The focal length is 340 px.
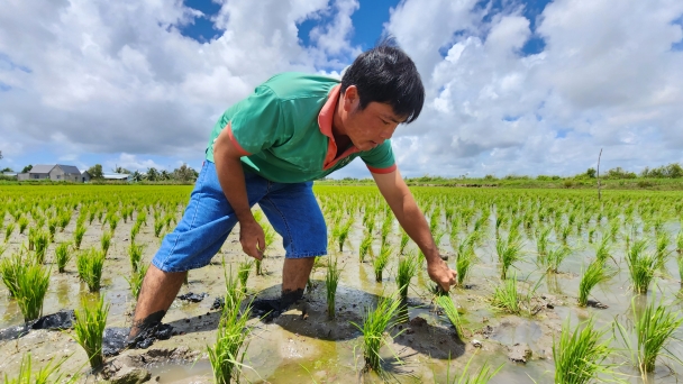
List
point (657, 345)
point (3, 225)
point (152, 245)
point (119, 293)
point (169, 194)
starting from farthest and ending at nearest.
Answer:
point (169, 194) → point (3, 225) → point (152, 245) → point (119, 293) → point (657, 345)

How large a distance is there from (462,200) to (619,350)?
10815 mm

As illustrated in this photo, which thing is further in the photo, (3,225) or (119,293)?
(3,225)

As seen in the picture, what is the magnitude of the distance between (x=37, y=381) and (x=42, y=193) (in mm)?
16546

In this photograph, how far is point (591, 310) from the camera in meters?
2.31

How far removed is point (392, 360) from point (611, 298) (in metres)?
1.98

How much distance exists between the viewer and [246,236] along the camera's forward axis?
1832mm

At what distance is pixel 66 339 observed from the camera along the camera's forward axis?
1.74 metres

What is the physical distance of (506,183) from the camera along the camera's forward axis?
34.8 metres

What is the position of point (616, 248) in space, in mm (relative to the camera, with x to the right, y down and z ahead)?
(3267, 675, 4039)

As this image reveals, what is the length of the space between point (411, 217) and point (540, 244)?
2.54 meters

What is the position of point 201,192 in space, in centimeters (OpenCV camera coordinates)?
(-81, 0, 196)

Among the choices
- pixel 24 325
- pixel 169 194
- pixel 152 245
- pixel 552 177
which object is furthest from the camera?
pixel 552 177

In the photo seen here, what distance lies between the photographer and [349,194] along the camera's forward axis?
1559 centimetres

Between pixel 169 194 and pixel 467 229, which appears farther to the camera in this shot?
pixel 169 194

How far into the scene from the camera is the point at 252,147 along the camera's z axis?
1624 mm

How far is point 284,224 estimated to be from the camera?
2262 millimetres

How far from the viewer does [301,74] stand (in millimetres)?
1688

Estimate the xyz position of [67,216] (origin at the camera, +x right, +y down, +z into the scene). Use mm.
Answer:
(-4185, 370, 5195)

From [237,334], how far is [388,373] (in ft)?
2.31

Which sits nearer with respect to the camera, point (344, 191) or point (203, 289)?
point (203, 289)

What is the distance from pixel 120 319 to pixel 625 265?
177 inches

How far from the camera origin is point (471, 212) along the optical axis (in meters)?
7.07
